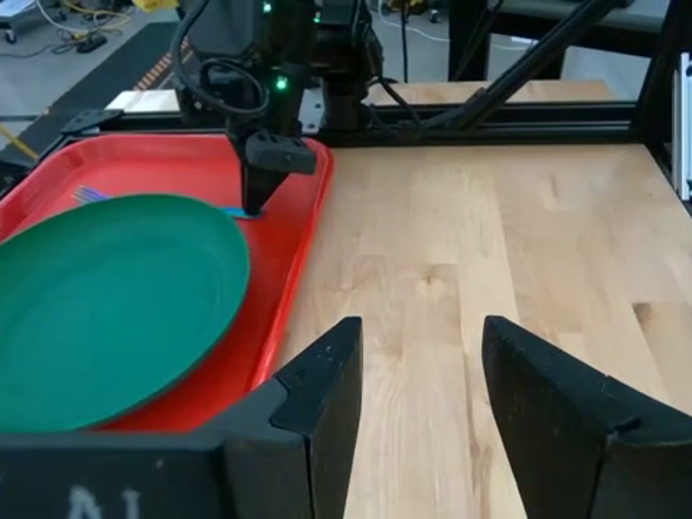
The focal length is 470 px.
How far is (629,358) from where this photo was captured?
0.328m

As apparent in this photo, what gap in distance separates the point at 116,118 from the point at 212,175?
0.202 m

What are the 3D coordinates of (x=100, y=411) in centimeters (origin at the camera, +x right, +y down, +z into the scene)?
(-17.3, 10.8, 33.9)

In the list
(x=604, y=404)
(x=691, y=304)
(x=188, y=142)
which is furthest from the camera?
(x=188, y=142)

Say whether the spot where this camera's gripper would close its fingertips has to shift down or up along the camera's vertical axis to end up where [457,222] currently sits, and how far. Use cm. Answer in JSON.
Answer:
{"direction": "up", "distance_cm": 5.7}

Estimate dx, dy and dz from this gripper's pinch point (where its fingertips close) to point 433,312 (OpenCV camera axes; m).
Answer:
(0.055, 0.023, 0.274)

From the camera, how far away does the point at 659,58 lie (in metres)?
0.466

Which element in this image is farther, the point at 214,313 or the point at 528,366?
the point at 214,313

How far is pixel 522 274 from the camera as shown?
0.399 metres

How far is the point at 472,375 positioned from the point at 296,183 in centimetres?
30.1

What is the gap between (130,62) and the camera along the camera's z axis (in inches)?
134.67

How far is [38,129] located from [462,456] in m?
3.213

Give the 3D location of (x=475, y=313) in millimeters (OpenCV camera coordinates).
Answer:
(106, 44, 376)

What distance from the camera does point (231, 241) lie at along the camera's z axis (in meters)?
0.421

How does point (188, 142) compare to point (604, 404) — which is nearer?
point (604, 404)

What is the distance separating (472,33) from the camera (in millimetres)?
787

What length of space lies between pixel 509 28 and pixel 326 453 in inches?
32.35

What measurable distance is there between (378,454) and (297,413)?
10.36 inches

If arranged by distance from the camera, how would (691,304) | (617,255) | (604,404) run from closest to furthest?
(604,404), (691,304), (617,255)

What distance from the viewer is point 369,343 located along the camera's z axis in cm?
36.8

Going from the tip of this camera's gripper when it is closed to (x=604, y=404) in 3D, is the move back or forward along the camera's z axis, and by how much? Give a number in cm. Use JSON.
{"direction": "back", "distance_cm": 4.7}

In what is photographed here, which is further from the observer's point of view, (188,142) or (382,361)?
(188,142)

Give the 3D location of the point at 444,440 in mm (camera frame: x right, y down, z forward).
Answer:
(66, 120, 304)

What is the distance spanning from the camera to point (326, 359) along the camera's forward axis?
83mm

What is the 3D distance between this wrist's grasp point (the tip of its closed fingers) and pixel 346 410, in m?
0.031

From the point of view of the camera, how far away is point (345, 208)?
496mm

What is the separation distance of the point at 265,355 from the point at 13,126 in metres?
3.293
